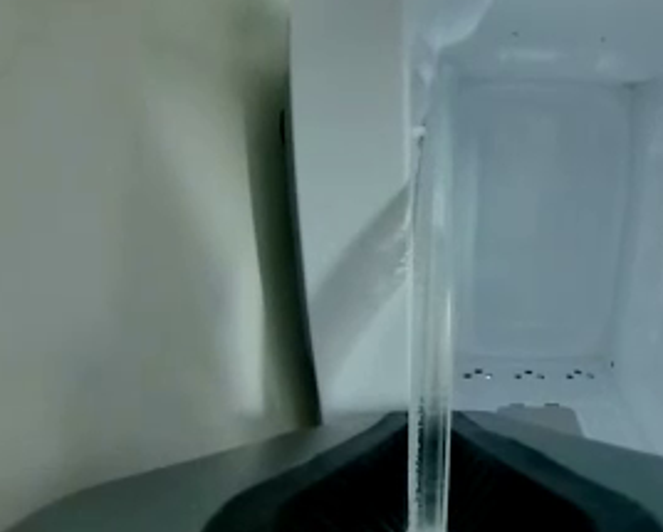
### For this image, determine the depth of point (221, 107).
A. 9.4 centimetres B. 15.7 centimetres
A

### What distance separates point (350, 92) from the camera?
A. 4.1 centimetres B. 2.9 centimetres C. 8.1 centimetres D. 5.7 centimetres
C

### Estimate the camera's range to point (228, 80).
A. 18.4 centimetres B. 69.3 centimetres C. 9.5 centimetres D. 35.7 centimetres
C

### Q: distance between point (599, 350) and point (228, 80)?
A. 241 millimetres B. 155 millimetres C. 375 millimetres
C

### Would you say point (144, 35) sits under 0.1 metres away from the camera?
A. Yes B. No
A

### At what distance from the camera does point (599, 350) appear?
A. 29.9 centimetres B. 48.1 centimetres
A

